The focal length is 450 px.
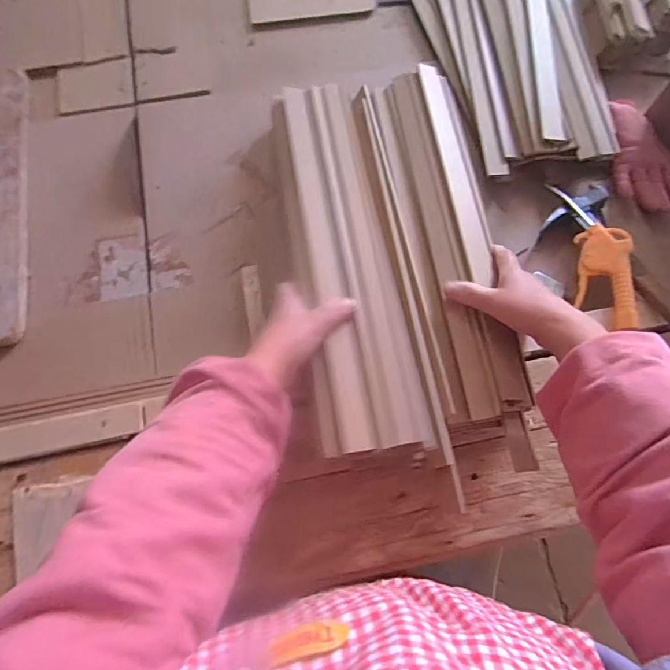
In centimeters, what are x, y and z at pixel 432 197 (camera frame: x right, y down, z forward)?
(11.5, -16.1, 52.5)

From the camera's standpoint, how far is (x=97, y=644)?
22.9 cm

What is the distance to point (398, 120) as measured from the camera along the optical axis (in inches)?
22.99

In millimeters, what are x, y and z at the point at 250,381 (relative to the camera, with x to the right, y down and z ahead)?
(-67, 37, 371)

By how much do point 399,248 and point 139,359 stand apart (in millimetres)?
330

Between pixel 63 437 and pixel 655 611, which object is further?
pixel 63 437

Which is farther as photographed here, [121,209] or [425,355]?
[121,209]

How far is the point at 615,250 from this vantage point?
0.497 metres

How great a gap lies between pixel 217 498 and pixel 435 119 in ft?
1.638

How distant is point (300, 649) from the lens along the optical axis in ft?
0.719

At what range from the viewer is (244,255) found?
23.16 inches

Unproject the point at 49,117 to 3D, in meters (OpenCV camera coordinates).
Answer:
(-0.392, -0.300, 0.652)

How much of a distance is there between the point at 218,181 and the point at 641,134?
558 millimetres

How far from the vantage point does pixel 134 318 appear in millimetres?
564

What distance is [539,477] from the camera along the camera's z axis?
0.466 m

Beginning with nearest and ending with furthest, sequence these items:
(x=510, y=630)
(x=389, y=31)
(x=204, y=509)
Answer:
(x=510, y=630), (x=204, y=509), (x=389, y=31)

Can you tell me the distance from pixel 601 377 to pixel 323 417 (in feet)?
0.775

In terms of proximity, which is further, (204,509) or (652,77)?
(652,77)

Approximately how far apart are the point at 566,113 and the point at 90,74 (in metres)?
0.657

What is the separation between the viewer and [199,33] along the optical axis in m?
0.692

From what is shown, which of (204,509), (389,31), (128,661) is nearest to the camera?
(128,661)

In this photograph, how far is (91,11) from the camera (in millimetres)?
702

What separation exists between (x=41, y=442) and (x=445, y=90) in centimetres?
64.5
